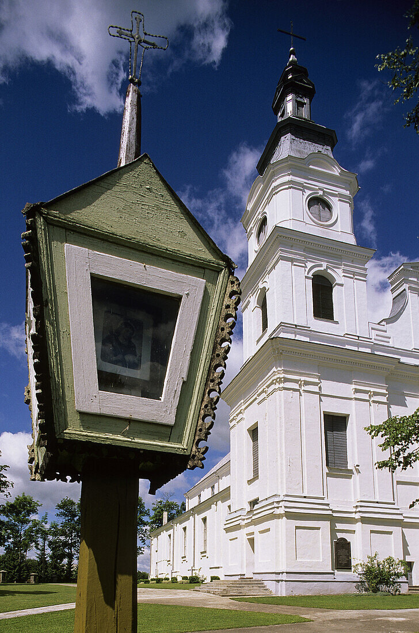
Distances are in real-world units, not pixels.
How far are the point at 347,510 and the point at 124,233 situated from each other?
2149cm

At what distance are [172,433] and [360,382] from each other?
22.5 meters

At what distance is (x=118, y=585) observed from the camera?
1.62 m

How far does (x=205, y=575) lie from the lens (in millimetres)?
35594

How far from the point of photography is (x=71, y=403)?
4.98 feet

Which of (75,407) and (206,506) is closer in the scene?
(75,407)

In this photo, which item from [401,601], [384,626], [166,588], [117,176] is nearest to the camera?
[117,176]

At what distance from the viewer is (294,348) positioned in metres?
22.0

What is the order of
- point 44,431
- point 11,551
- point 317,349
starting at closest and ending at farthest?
1. point 44,431
2. point 317,349
3. point 11,551

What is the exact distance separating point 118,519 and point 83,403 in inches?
18.3

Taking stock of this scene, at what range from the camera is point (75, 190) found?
1657mm

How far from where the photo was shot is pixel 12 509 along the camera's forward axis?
4597cm

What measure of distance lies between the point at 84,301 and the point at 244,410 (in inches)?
960

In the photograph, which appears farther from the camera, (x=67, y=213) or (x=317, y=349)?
(x=317, y=349)

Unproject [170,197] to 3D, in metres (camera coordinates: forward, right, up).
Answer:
(1.83, -0.14, 0.43)

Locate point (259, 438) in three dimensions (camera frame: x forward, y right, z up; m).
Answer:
(22.81, 2.28, -5.50)

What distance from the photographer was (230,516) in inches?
964

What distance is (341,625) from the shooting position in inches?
392

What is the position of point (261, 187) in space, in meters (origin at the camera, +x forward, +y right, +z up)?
(28.56, 2.92, 7.28)

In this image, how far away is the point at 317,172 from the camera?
27047mm

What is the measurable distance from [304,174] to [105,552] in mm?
27043

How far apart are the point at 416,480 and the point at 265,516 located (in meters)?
7.32
